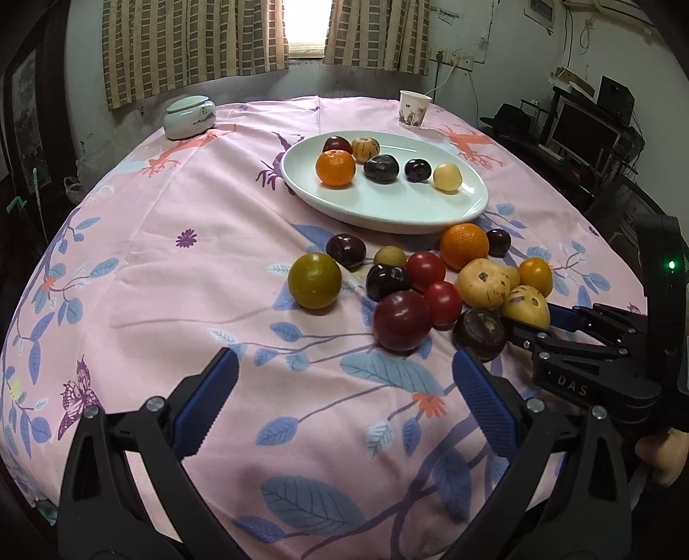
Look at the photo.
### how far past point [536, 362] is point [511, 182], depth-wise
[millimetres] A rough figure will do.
253

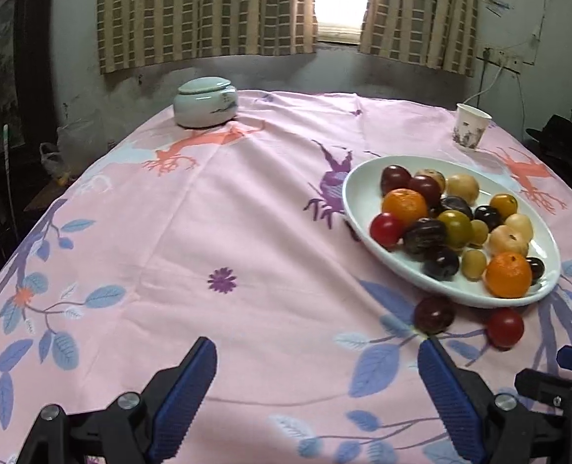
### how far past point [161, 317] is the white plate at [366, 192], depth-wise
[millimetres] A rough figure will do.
109

